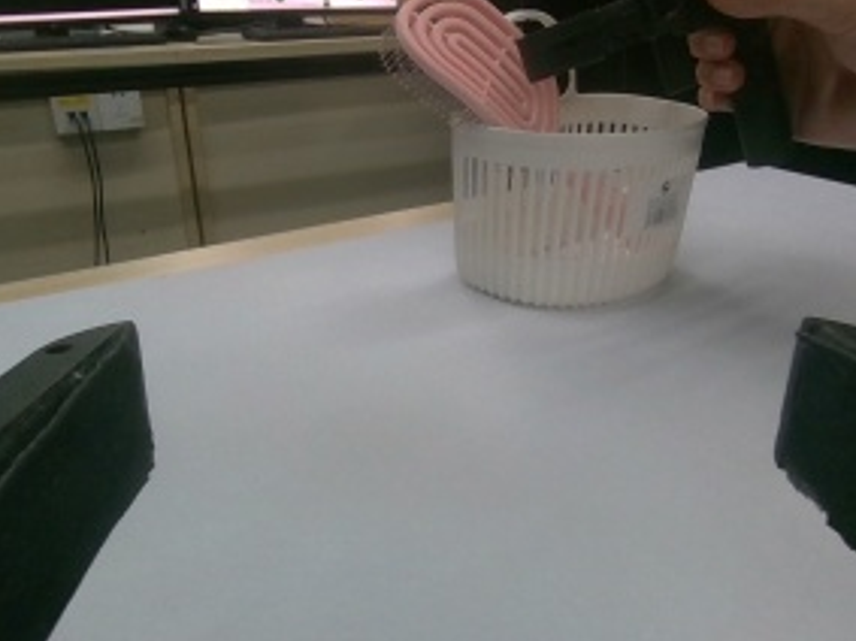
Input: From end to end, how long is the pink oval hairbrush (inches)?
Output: 4.4 inches
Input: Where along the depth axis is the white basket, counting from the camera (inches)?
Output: 13.7 inches
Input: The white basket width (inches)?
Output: 5.3 inches
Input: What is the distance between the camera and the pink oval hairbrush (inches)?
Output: 14.0 inches
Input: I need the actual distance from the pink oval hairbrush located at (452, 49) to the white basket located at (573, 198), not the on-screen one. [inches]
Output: 4.1 inches
